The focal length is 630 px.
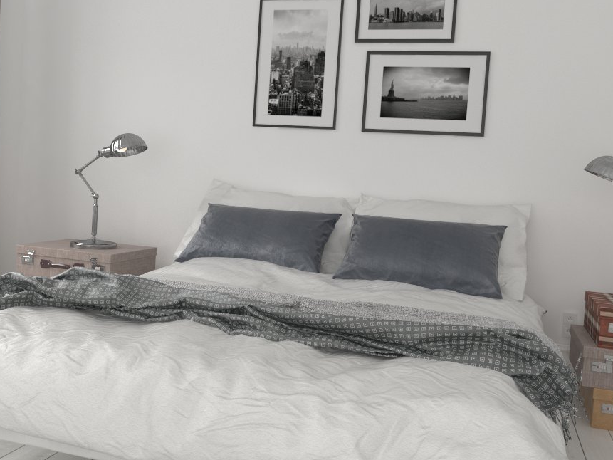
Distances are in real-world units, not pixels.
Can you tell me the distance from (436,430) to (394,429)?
10 cm

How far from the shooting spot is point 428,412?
1564 mm

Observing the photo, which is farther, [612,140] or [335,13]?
[335,13]

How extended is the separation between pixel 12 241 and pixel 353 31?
2843 millimetres

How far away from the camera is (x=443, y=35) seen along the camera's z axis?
3.66m

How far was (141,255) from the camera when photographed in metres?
3.87

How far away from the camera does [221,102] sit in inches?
161

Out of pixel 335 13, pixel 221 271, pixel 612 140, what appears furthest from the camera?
pixel 335 13

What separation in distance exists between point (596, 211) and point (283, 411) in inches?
102

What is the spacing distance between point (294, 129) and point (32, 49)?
206 centimetres

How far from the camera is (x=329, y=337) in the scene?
2009 mm

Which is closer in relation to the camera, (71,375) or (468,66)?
(71,375)

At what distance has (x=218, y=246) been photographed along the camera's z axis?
3404 millimetres

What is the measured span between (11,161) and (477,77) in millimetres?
3234

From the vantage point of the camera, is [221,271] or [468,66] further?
[468,66]

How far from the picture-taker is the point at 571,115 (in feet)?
11.5

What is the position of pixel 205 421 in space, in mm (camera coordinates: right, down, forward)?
(-258, 488, 1627)

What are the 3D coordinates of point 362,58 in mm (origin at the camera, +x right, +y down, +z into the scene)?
(338, -1042, 3813)

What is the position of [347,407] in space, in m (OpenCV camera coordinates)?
(0.10, 0.44, 1.58)

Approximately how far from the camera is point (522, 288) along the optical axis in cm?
320

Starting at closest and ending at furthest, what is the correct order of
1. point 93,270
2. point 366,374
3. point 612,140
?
point 366,374 < point 93,270 < point 612,140

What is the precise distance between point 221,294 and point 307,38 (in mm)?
2189

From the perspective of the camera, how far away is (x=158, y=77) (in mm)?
4211
